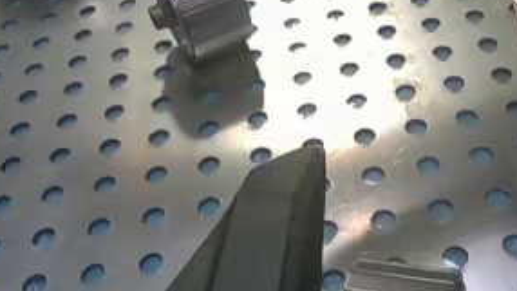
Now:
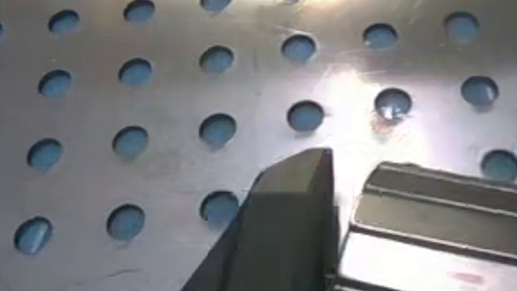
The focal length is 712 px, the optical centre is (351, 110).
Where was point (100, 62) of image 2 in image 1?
[184, 200]
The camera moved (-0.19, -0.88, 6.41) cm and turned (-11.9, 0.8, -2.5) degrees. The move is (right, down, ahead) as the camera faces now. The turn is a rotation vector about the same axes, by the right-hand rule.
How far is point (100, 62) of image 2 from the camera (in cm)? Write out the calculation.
In image 1: (184, 200)
Lens distortion: small
Corrected for the turn = (184, 200) rotated by (11.9, -0.8, 2.5) degrees = (174, 44)
Parallax in x = 174 - 100 = 74 px
Pixels from centre = 174 - 351 = -177 px
Depth = (focal length * move right - pixels from centre * move ahead) / parallax = (712 * (-0.19) - (-177) * 6.41) / 74 = (-135.28 - (-1134.57)) / 74 = 999.29 / 74 = 13.5 cm
